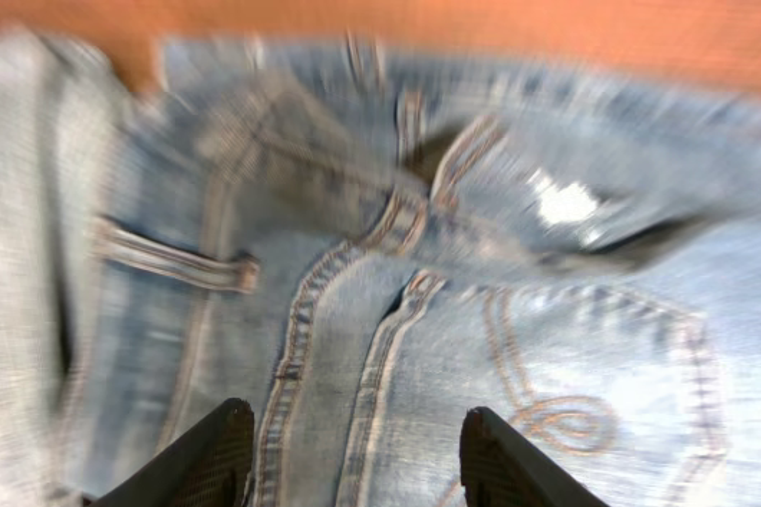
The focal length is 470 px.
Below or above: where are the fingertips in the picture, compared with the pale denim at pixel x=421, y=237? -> In the picture, the fingertips are below the pale denim at pixel x=421, y=237.
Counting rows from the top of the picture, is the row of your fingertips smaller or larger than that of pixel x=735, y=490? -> The row number is smaller for the fingertips.
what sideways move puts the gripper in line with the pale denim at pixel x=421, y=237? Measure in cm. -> Approximately 2.7 cm to the right.
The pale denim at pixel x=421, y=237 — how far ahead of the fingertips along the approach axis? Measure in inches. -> About 4.7 in, forward only.
